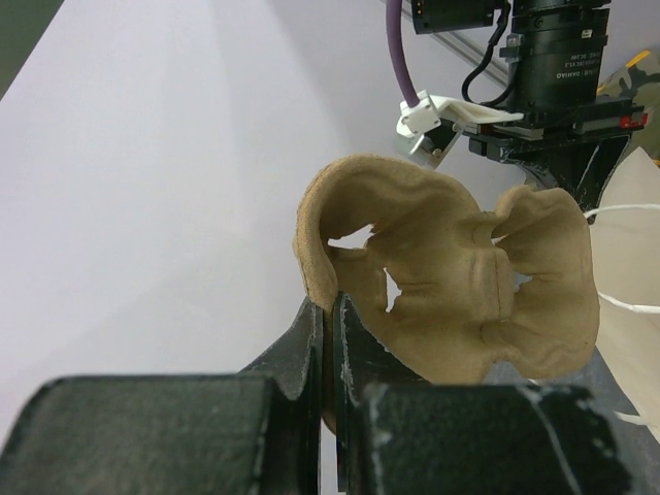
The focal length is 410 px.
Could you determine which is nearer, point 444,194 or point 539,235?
point 444,194

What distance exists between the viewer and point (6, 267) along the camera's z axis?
61.3cm

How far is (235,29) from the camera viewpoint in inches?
28.59

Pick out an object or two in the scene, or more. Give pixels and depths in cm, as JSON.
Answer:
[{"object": "pulp tray", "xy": [463, 289], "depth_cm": 18.2}]

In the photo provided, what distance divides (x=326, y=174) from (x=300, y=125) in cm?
65.8

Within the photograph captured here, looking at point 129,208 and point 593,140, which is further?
point 129,208

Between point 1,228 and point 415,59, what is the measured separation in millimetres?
808

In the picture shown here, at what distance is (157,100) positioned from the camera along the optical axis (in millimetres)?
684

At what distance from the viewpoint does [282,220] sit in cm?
74.7

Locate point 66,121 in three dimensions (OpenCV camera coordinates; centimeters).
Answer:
(-43.3, -20.5, 64.2)

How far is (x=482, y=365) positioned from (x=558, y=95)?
0.192m

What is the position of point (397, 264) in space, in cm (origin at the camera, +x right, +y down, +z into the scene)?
(2.9, 0.7, 18.8)

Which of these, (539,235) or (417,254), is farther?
(539,235)

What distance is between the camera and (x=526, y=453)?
3.0 centimetres

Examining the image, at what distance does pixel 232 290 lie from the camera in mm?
715

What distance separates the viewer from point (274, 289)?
739mm

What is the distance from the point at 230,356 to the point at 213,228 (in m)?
0.226

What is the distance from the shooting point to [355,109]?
79.6 cm
